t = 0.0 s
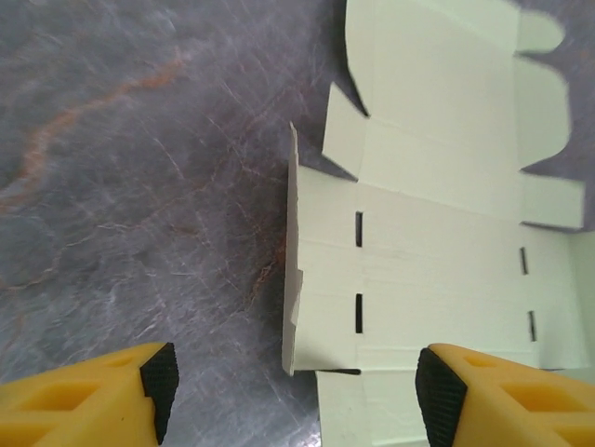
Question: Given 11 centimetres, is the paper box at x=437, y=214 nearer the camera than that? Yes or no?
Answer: No

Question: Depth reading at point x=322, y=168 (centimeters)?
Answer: 20.0

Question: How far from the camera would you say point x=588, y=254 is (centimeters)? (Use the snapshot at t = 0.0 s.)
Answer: 30.6

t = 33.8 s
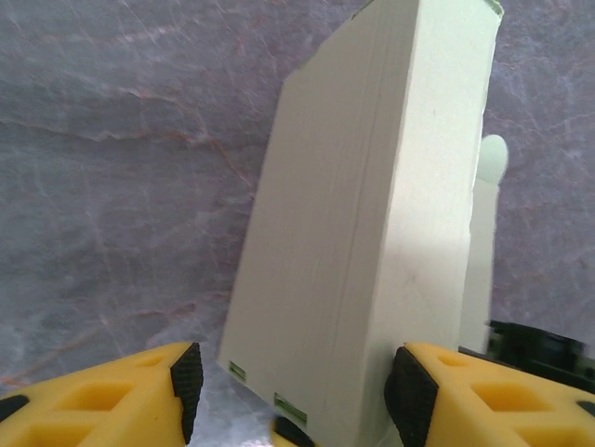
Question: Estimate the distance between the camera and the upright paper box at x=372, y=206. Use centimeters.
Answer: 10.1

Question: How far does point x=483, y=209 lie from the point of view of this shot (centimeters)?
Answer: 26.6

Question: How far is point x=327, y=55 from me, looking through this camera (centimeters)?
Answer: 15.2

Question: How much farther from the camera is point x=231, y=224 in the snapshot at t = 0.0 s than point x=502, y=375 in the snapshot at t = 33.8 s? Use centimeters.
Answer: 10.3

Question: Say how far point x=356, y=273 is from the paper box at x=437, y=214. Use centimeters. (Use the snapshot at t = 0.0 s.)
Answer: 7.5

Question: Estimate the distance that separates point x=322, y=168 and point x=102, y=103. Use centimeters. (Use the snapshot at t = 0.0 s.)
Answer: 11.0

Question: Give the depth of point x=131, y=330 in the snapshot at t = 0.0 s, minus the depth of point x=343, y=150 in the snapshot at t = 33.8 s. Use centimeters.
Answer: 2.8

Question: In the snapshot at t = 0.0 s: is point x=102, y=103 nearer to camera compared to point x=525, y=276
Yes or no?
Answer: Yes

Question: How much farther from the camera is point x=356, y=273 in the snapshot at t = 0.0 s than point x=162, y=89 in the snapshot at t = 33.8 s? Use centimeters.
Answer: 3.2

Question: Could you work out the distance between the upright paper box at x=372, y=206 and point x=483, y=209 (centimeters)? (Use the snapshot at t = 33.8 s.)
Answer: 20.3

